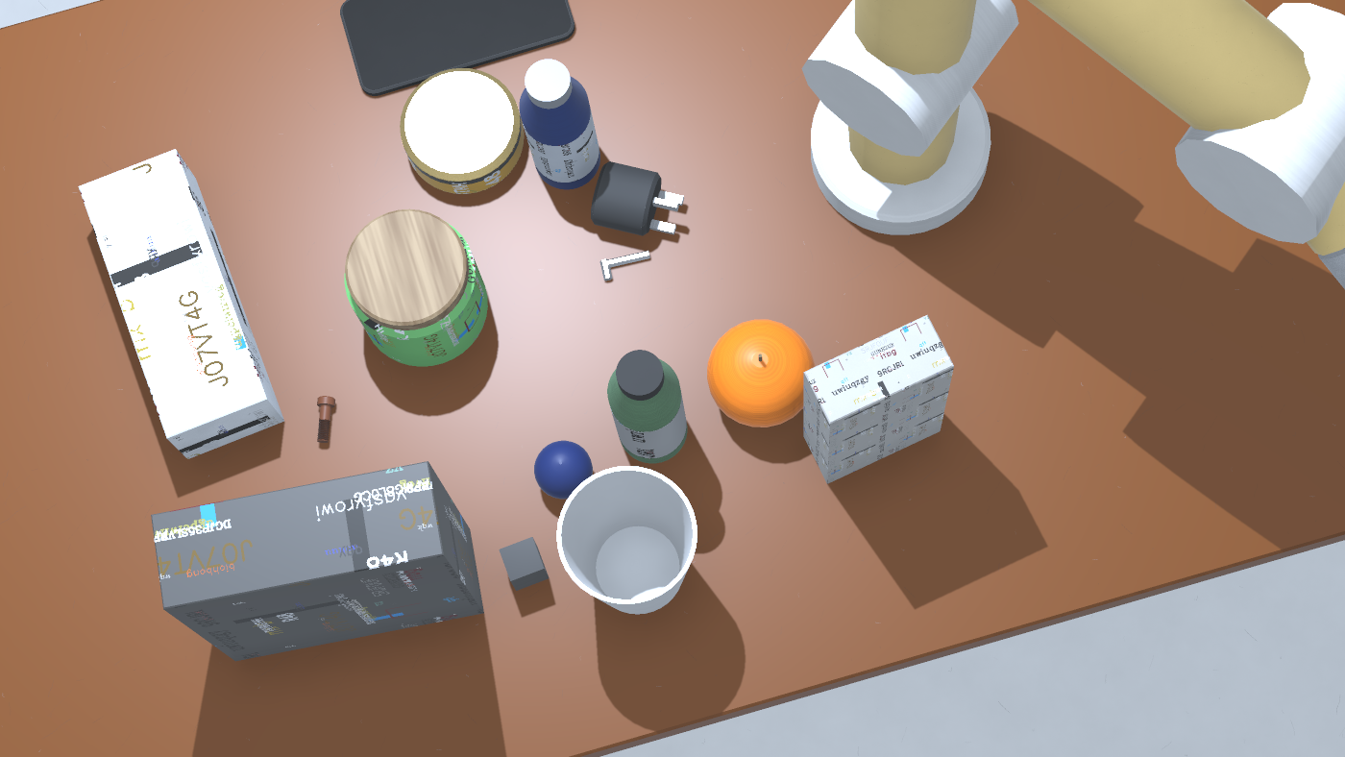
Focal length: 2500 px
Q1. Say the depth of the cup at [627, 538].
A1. 1.70 m

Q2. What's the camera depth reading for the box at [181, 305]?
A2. 1.70 m

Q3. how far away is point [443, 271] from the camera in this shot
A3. 1.66 m

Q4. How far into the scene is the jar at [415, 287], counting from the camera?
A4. 1.66 m

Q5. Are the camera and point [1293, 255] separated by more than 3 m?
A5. no

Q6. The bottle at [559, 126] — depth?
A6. 1.67 m

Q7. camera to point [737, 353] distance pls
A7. 1.67 m

